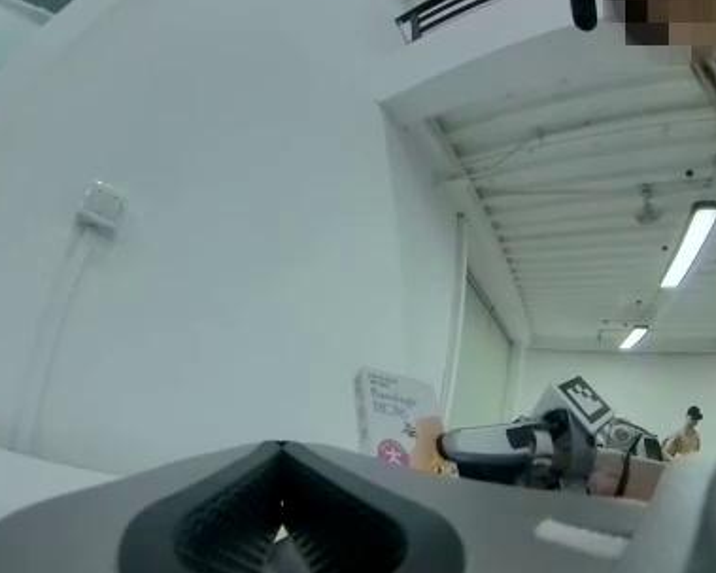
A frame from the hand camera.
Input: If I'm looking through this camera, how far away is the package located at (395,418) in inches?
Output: 8.5
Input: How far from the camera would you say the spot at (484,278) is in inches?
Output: 121.0
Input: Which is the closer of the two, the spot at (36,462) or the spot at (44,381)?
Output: spot at (36,462)
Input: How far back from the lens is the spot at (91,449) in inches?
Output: 14.0
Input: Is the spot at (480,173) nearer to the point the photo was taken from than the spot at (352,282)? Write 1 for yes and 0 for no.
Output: 0
